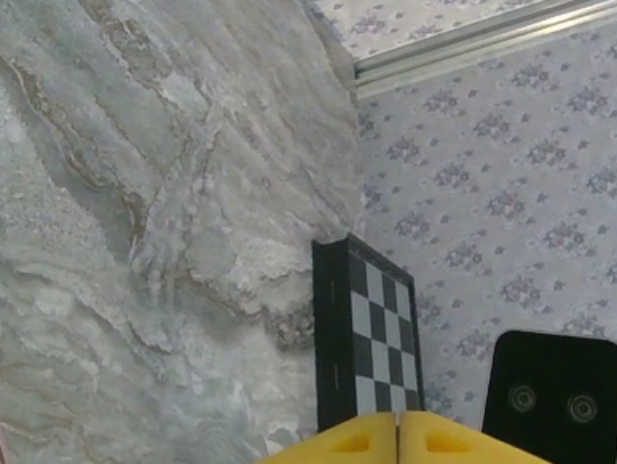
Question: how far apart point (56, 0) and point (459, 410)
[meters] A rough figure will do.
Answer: 0.61 meters

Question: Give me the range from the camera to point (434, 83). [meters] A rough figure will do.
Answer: 0.89 meters

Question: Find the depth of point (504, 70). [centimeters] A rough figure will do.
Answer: 84 centimeters

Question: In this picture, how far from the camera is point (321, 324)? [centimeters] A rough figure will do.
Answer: 60 centimeters

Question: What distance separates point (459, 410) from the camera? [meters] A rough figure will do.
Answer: 0.75 meters

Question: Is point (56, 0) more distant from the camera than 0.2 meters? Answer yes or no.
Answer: yes

